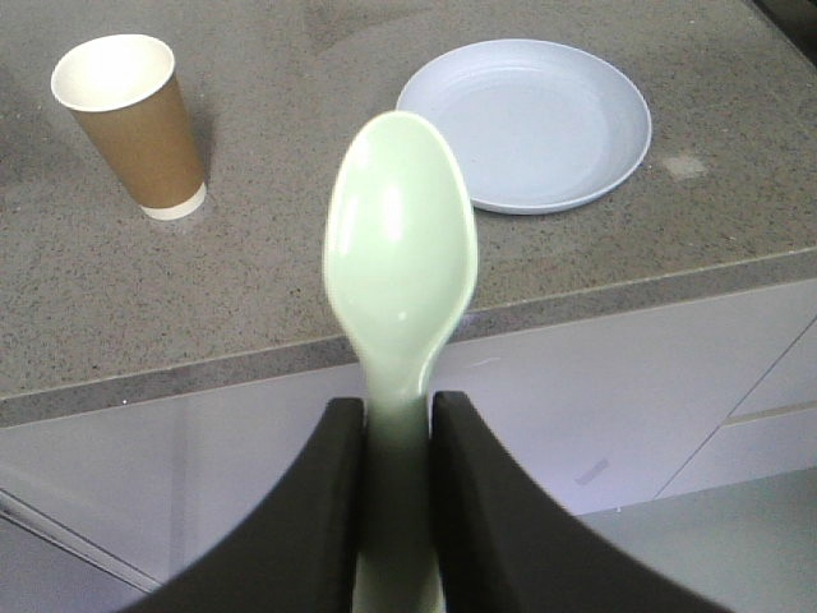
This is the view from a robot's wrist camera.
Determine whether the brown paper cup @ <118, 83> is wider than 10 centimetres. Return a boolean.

false

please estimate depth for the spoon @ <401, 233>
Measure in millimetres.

The depth is 134 millimetres.

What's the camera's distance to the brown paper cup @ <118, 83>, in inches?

Looks like 19.4 inches.

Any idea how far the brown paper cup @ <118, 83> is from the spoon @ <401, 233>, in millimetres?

I get 443 millimetres.

